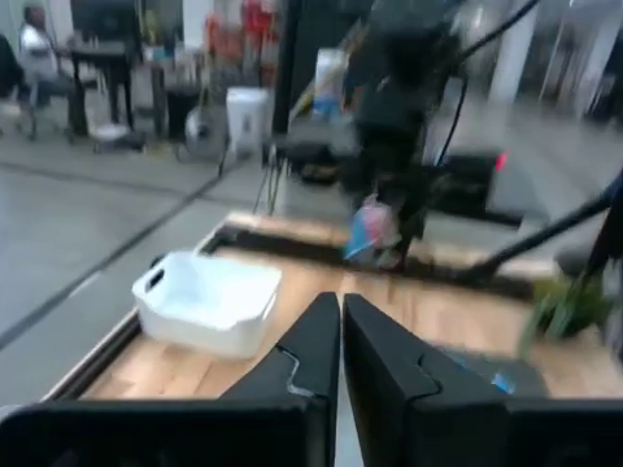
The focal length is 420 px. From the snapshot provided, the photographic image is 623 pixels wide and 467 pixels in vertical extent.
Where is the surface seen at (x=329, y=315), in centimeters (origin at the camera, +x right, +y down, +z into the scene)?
(0.4, 1.8, 9.0)

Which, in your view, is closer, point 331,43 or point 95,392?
point 95,392

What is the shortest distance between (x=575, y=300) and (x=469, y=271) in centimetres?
25.0

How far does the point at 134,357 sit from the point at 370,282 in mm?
531

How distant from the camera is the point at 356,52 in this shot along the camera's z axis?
190.9cm

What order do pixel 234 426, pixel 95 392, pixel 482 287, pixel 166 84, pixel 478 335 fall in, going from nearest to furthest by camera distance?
pixel 234 426
pixel 95 392
pixel 478 335
pixel 482 287
pixel 166 84

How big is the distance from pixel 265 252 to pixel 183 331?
40.1 cm

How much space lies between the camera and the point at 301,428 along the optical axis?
1.36 inches

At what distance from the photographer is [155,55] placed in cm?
405.8

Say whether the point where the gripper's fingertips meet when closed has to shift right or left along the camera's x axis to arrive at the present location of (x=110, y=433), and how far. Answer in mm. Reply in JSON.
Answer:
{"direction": "left", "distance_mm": 25}

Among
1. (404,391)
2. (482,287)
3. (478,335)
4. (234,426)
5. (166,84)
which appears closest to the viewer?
(234,426)

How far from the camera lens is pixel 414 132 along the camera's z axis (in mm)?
333

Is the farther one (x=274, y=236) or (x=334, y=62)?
(x=334, y=62)

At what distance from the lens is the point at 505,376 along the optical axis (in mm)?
719

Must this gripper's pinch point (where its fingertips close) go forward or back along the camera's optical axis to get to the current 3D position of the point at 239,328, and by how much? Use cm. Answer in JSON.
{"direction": "forward", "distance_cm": 58.0}

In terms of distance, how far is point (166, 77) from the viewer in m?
4.143

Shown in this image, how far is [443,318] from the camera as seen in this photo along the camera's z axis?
2.868ft

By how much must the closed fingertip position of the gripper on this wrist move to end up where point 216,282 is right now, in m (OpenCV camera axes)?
(-0.209, 0.082, 0.774)

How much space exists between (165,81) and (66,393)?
4095 millimetres

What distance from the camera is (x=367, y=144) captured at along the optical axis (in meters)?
0.340

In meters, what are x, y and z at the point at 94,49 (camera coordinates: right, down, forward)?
(-2.050, -1.732, 3.904)

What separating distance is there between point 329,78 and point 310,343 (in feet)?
6.590

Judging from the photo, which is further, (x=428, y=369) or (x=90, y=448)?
(x=428, y=369)

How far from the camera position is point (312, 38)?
1.866 m

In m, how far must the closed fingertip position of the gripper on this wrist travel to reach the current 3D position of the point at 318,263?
0.934

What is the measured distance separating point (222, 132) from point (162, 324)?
11.653 feet

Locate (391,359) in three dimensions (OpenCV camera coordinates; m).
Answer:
(0.013, 0.021, 0.070)
